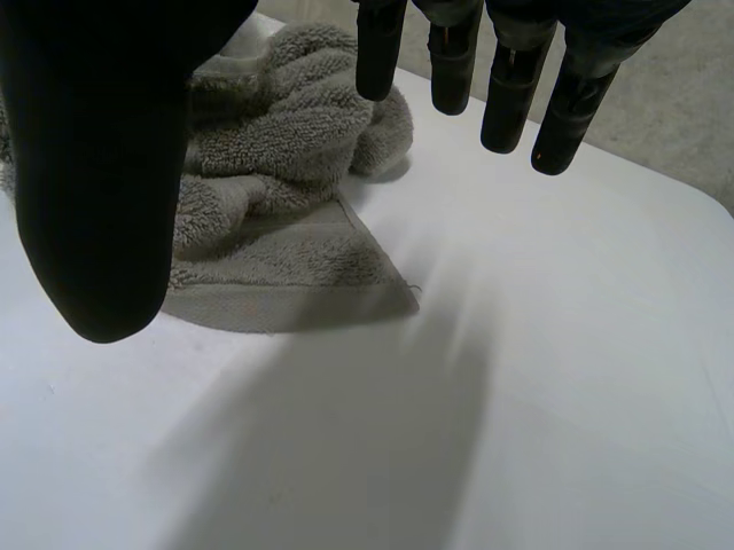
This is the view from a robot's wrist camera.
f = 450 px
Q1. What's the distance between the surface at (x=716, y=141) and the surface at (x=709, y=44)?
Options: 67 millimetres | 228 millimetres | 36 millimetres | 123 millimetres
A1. 123 millimetres

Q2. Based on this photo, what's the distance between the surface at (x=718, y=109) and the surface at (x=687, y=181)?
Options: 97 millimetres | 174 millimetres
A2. 97 millimetres

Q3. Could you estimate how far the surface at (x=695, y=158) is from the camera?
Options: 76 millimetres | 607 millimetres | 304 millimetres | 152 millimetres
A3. 607 millimetres

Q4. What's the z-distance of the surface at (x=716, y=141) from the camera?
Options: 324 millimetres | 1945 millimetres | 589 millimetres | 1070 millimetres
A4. 589 millimetres

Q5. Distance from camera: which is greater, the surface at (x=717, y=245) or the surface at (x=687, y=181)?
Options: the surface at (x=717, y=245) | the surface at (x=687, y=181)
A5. the surface at (x=687, y=181)

